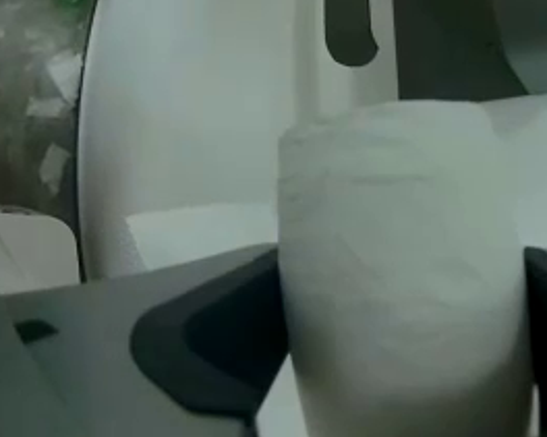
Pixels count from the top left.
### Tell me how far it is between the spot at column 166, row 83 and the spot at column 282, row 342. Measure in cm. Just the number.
41.3

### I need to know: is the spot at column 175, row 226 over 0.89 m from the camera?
Nope

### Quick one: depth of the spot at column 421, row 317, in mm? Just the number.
68

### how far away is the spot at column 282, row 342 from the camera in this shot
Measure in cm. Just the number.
9.8

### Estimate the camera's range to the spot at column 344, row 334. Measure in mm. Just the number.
77

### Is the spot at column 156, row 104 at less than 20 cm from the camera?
Nope

